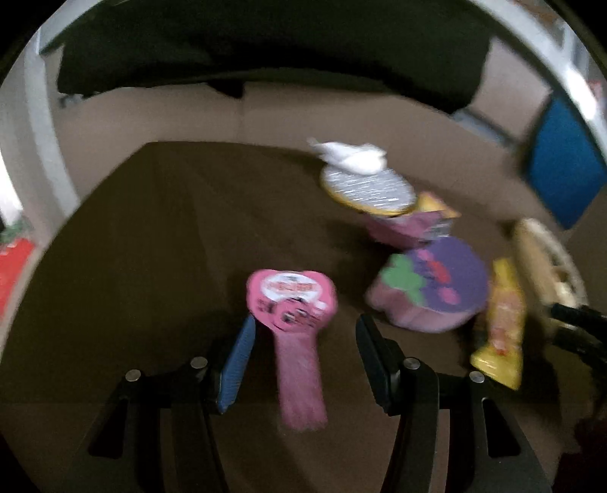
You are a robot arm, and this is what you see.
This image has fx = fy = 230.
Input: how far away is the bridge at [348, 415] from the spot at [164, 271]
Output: I can't spot any bridge.
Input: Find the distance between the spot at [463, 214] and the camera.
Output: 10.4 in.
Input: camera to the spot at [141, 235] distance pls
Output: Depth: 6.4 in.
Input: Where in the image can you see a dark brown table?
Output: [152, 247]
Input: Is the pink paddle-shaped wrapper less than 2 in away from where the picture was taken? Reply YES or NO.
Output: NO
